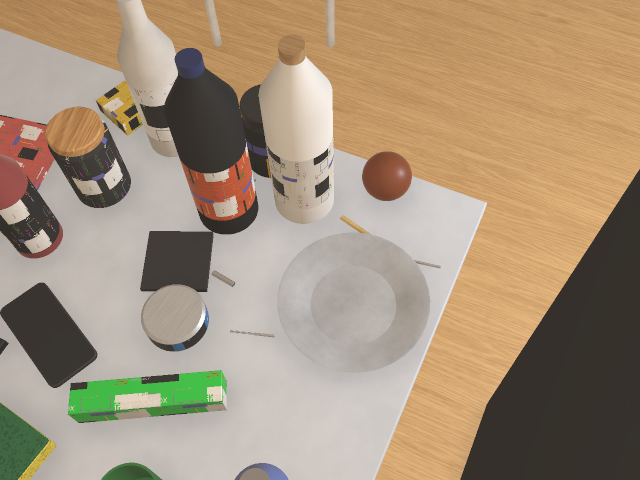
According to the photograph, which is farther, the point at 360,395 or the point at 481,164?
the point at 481,164

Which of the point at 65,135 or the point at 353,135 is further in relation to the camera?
the point at 353,135

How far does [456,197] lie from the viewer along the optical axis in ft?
3.373

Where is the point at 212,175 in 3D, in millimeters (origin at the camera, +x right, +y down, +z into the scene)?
(-135, -81, 876)

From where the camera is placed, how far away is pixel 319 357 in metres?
0.895

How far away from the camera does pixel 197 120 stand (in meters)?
0.795

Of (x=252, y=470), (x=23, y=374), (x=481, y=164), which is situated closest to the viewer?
(x=252, y=470)

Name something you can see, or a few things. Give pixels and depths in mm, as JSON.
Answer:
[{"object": "ball", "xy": [387, 176], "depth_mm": 971}, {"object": "bottle", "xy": [299, 134], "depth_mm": 830}]

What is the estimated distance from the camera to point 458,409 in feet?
5.687

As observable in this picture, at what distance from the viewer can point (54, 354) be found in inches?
36.11

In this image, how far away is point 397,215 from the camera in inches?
40.00

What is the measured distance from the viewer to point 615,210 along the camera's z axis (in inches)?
35.81

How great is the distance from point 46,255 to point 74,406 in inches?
9.93

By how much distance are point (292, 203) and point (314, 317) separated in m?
0.160

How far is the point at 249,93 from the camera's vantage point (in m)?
0.962

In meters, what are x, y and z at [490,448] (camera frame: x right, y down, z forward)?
(0.310, 0.379, 1.273)

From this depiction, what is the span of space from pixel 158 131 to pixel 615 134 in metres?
1.593

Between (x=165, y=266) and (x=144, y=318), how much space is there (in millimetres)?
94
